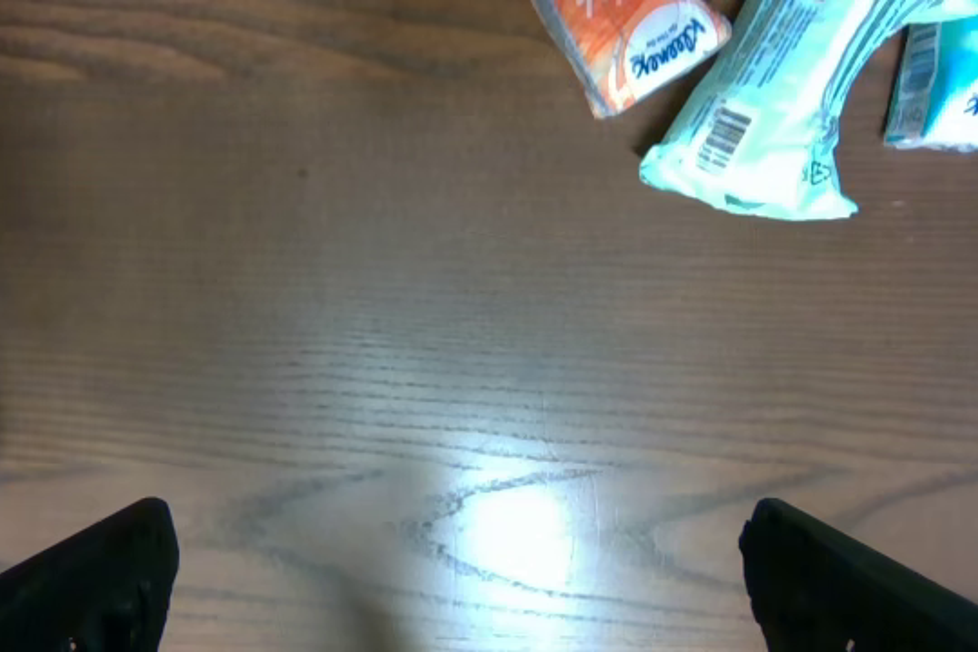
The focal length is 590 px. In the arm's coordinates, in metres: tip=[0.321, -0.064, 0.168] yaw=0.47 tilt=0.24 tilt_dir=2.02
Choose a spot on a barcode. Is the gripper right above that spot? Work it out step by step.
Barcode: pixel (728, 129)
Spot straight below the gripper: (449, 317)
Error right in the picture ≈ 0.103 m
Error up in the picture ≈ 0.080 m
Picture right, in the arm's axes = (cos(yaw), sin(yaw)) = (cos(0.47), sin(0.47)) = (0.892, 0.453)
Picture up, in the arm's axes = (-sin(yaw), cos(yaw)) = (-0.453, 0.892)
Move = error right × picture right + error up × picture up = 0.103 × (0.892, 0.453) + 0.080 × (-0.453, 0.892) = (0.056, 0.118) m
New position = tip + move = (0.321, -0.064) + (0.056, 0.118) = (0.377, 0.054) m
Length of the move = √(0.056² + 0.118²) = 0.131 m
Lined up (within 0.02 m)? 0.131 ≥ 0.02, so no
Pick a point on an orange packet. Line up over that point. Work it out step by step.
Orange packet: pixel (632, 42)
Spot straight below the gripper: (449, 317)
Error right in the picture ≈ 0.064 m
Error up in the picture ≈ 0.109 m
Picture right, in the arm's axes = (cos(yaw), sin(yaw)) = (cos(0.47), sin(0.47)) = (0.892, 0.453)
Picture up, in the arm's axes = (-sin(yaw), cos(yaw)) = (-0.453, 0.892)
Move = error right × picture right + error up × picture up = 0.064 × (0.892, 0.453) + 0.109 × (-0.453, 0.892) = (0.008, 0.126) m
New position = tip + move = (0.321, -0.064) + (0.008, 0.126) = (0.329, 0.062) m
Length of the move = √(0.008² + 0.126²) = 0.126 m
Lined up to begin with (within 0.02 m)? 0.126 ≥ 0.02, so no
